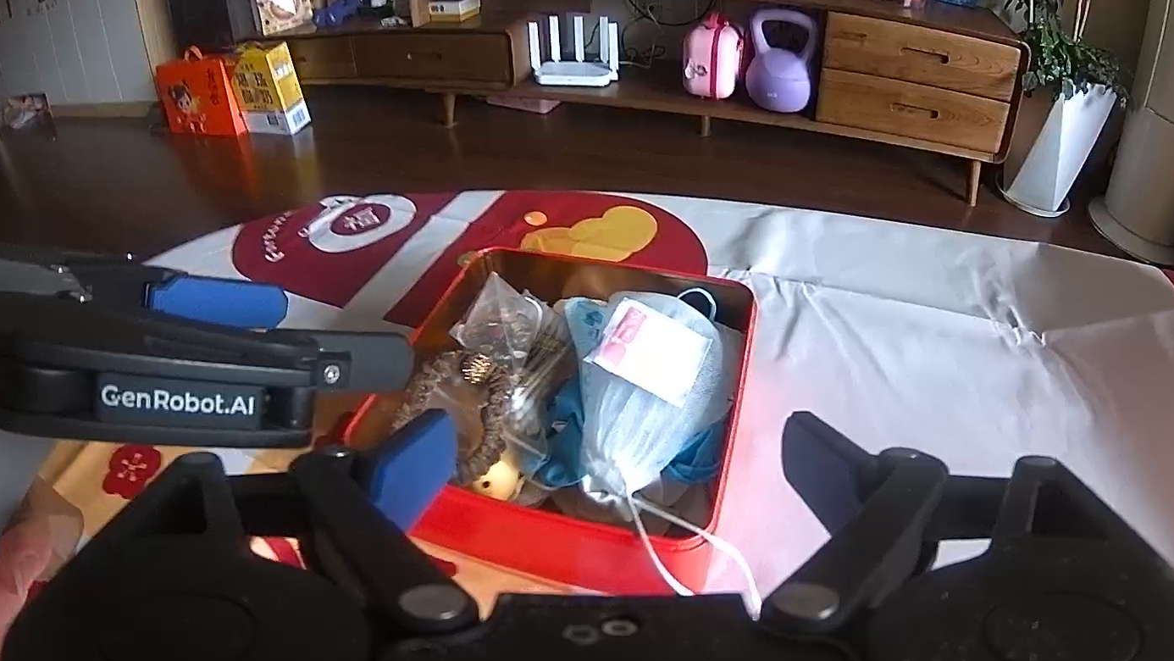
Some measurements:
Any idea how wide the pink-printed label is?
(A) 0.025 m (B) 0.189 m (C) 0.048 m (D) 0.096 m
(C)
